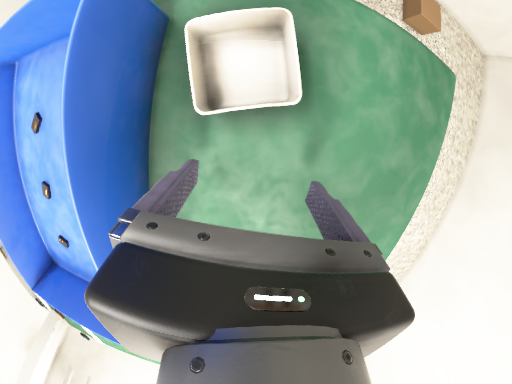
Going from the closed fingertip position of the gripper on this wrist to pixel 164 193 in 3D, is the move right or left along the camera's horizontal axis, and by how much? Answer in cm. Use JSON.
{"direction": "left", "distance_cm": 5.4}

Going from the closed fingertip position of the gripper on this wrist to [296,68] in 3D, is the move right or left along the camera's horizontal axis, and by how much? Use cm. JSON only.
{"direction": "right", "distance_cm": 3.4}

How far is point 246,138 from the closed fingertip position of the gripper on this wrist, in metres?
0.053

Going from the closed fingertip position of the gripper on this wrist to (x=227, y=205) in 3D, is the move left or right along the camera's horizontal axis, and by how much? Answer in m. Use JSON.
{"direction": "left", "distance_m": 0.035}

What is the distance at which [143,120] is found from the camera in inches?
6.70

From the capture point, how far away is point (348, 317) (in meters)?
0.044

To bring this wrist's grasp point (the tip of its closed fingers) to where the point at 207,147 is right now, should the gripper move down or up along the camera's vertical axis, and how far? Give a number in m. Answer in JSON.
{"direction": "up", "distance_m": 0.040}

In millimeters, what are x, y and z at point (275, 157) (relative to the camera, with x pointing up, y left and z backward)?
(39, -22, -216)

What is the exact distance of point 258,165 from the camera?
22.0cm

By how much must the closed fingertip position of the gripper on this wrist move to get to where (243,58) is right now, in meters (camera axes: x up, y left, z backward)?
(0.126, 0.011, 0.021)

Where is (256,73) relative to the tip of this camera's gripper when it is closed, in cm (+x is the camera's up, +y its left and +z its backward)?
(11.1, -0.2, 1.3)

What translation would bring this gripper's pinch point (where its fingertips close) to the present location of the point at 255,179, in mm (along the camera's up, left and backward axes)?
(5, -1, -42)

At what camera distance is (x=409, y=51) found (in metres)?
0.149

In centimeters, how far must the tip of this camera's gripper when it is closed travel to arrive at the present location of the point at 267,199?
6.0

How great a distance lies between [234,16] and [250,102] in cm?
9.1

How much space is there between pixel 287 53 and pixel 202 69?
8.6cm

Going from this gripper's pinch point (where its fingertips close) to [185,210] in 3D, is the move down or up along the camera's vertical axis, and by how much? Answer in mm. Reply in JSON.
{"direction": "down", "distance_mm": 35}

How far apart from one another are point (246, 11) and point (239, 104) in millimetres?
96

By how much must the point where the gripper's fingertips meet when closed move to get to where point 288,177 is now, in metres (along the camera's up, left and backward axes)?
(0.007, -0.040, -0.042)

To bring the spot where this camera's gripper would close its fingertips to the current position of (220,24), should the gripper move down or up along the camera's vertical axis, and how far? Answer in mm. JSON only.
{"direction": "up", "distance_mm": 143}
